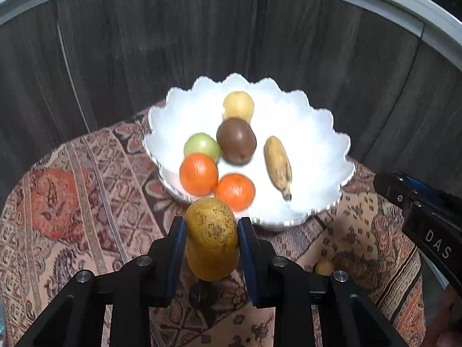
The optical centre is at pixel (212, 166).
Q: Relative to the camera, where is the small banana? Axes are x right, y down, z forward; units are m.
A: (0.087, -0.005, 0.263)
